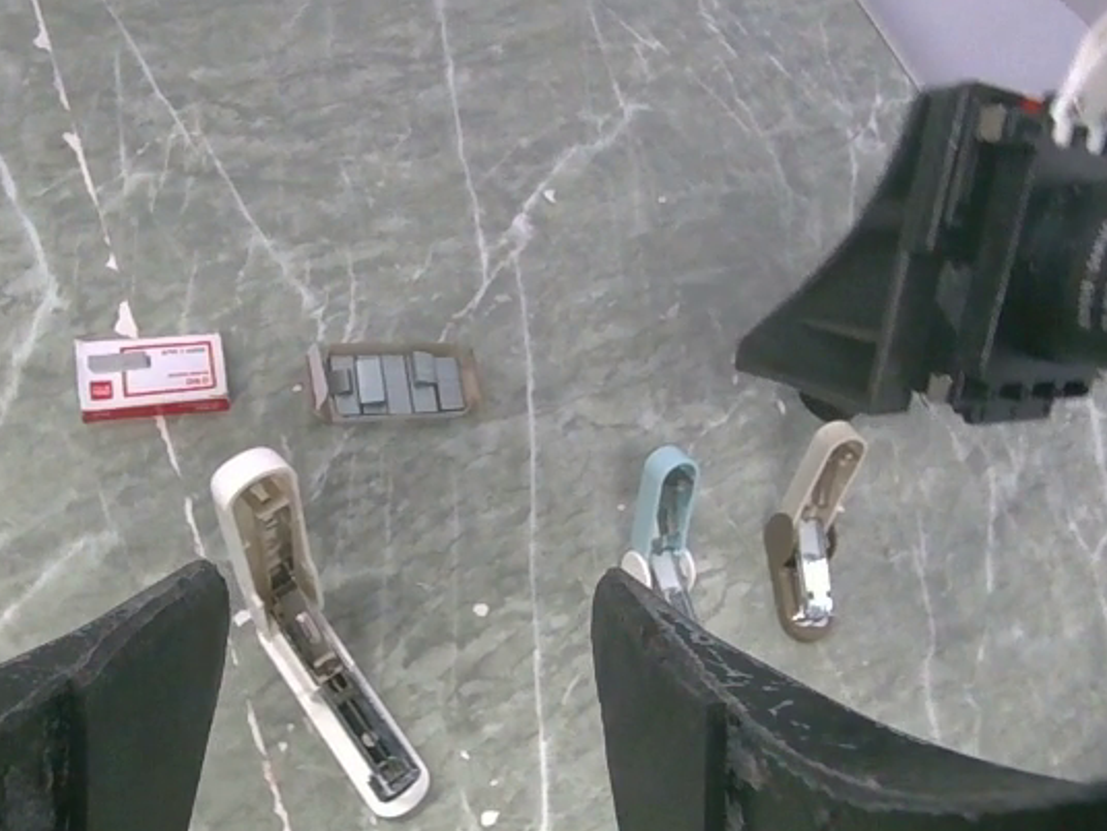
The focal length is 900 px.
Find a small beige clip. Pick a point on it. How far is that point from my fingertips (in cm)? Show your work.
Where the fingertips would meet: at (407, 584), depth ≈ 14.9 cm
Small beige clip: at (802, 526), depth ≈ 46.6 cm
Ahead = object depth - fingertip depth = 46.6 - 14.9 = 31.7 cm
Right of the fingertips ≈ 19.4 cm
Down from the fingertips ≈ 0.7 cm
Straight-line distance = √(ahead² + right² + down²) = √(31.7² + 19.4² + 0.7²) = 37.2 cm
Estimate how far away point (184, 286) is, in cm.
46.7
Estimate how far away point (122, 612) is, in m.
0.115
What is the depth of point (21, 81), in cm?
49.4
